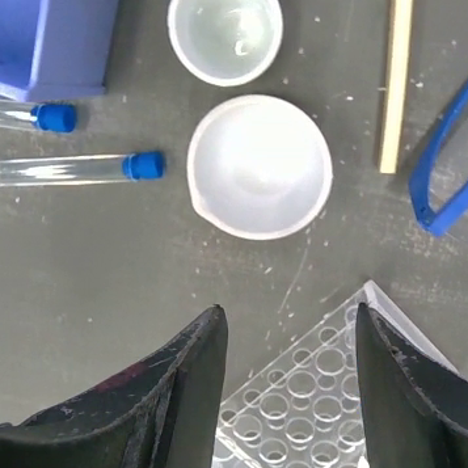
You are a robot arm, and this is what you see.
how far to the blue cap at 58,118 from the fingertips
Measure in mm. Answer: 164mm.
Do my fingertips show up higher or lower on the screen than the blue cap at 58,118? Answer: Lower.
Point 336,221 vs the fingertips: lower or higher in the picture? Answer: Higher.
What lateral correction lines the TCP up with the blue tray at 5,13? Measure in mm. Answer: 132mm to the left.
